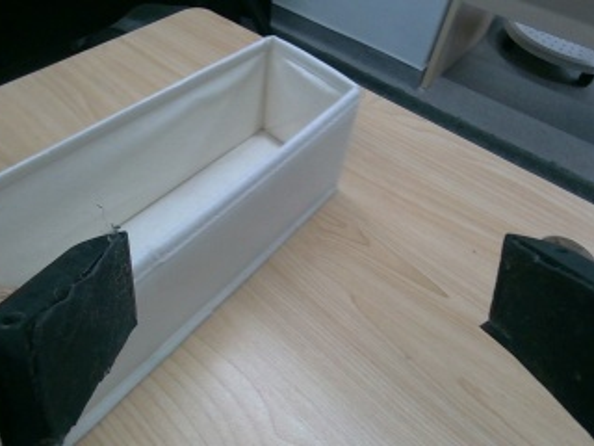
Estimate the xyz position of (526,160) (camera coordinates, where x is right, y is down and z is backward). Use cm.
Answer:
(73.5, -20.0, -132.9)

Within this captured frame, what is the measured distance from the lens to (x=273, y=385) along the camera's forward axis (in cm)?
25.9

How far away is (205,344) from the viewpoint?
0.886ft

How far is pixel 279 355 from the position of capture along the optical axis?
27.1 cm

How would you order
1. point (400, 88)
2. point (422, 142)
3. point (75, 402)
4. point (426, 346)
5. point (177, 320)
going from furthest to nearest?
point (400, 88), point (422, 142), point (426, 346), point (177, 320), point (75, 402)

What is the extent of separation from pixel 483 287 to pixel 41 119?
1.426 ft

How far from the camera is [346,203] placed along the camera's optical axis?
14.20 inches

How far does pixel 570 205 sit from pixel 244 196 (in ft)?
1.068

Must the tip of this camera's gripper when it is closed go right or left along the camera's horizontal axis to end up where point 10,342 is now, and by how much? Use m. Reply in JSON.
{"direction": "left", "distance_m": 0.043}

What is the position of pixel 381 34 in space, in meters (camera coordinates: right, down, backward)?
(0.310, -0.694, -1.499)

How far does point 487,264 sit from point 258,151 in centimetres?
22.0

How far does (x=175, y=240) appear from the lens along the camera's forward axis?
0.203 meters

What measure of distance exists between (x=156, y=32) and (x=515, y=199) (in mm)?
459

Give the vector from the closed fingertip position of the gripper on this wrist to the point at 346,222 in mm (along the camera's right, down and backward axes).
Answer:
(39, -9, -235)

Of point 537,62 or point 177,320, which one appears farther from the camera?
point 537,62

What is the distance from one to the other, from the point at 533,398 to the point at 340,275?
149 millimetres

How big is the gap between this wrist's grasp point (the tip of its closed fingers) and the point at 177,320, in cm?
17.3

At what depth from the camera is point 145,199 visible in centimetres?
31.7

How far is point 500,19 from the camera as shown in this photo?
1887 millimetres

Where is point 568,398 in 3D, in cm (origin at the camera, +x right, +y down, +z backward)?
(4.9, 3.2, -7.5)

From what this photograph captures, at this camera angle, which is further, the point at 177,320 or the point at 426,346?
the point at 426,346

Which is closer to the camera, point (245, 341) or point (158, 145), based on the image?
point (245, 341)

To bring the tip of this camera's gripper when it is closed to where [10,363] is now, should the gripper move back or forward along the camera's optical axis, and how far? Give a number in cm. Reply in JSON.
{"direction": "back", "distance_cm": 5.8}

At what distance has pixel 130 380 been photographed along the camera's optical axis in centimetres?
24.6

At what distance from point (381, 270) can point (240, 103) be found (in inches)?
7.17

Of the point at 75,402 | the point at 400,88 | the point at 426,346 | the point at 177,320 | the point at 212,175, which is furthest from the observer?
the point at 400,88

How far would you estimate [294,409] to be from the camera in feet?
0.825
